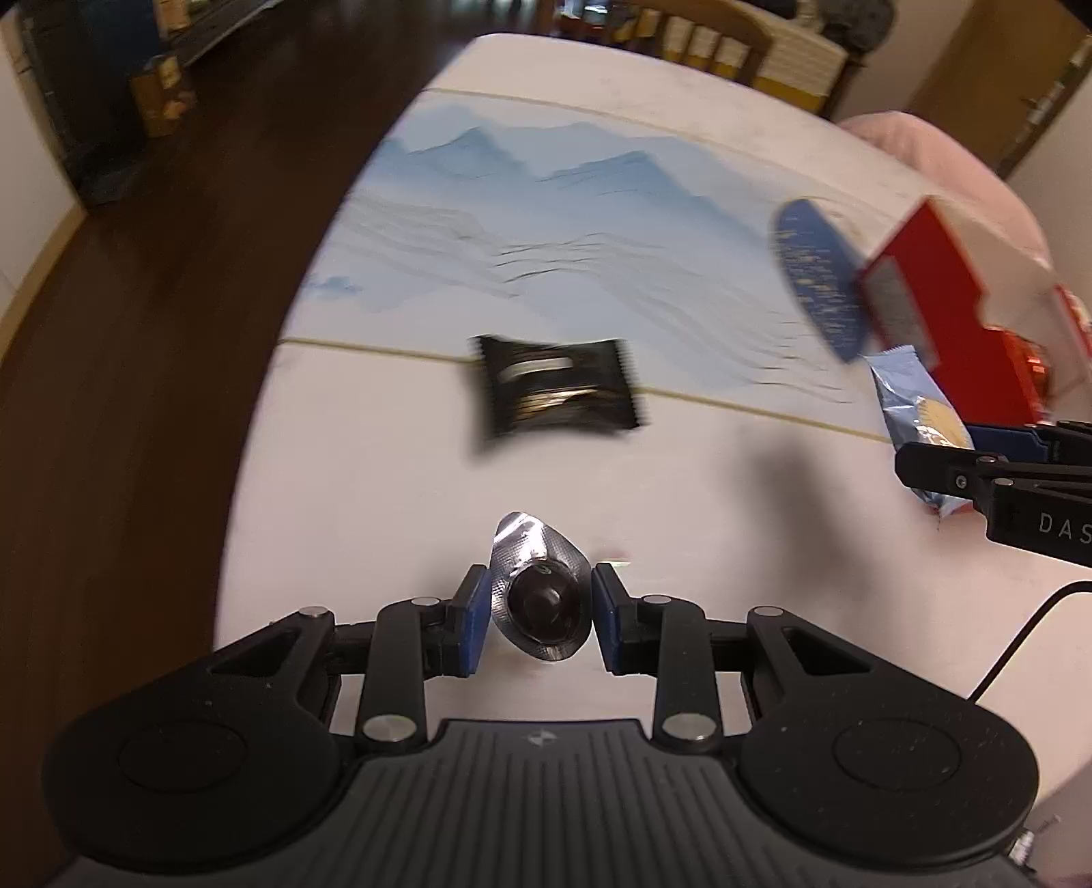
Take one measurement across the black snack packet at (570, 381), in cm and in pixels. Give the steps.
Actual size ≈ 7.5 cm
Endpoints: (481, 388), (631, 377)
Apparent size = sqrt((631 - 481)^2 + (388 - 377)^2) = 150 px
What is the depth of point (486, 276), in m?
0.29
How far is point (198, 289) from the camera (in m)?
1.10
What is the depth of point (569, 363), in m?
0.24
